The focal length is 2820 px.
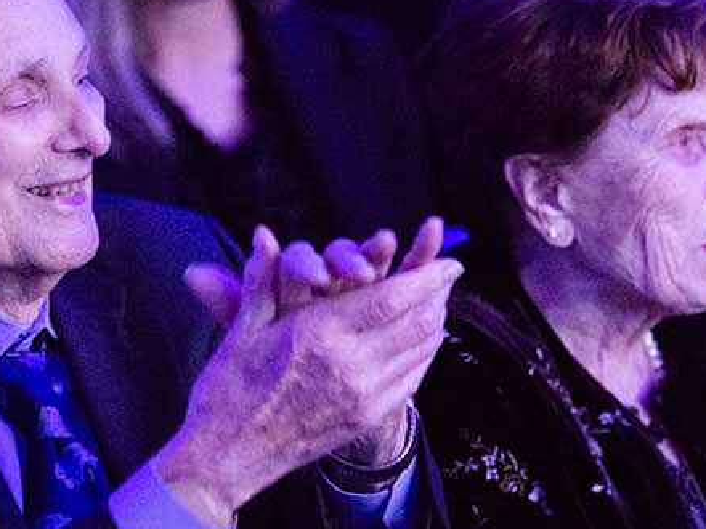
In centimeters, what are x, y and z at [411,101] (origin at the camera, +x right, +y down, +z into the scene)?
(11, -30, 513)

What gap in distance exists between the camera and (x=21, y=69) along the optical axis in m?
2.98

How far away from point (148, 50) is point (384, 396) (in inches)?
95.3

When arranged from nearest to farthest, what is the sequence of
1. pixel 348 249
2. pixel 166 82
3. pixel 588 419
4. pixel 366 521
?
1. pixel 348 249
2. pixel 366 521
3. pixel 588 419
4. pixel 166 82

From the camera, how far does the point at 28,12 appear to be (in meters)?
3.00

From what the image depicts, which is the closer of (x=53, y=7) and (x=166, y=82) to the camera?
(x=53, y=7)

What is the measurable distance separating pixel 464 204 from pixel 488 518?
0.82 meters

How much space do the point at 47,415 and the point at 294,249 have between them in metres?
0.72

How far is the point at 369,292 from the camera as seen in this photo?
2.32 m

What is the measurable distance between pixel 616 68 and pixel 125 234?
2.63 feet

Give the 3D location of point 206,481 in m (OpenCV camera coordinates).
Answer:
(-0.12, 0.18, 2.37)

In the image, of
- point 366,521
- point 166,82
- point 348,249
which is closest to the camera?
point 348,249

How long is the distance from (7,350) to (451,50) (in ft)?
4.07

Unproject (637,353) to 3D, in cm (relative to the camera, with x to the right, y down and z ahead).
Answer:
(42, 13, 419)

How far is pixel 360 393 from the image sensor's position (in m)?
2.32

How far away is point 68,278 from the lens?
10.9 feet

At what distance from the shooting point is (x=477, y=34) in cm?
402

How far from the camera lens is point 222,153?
187 inches

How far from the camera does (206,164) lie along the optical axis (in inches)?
186

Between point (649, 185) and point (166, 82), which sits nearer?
point (649, 185)

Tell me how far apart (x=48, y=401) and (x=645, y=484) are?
0.95 meters

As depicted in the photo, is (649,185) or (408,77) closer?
(649,185)

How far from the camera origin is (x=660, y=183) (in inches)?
154
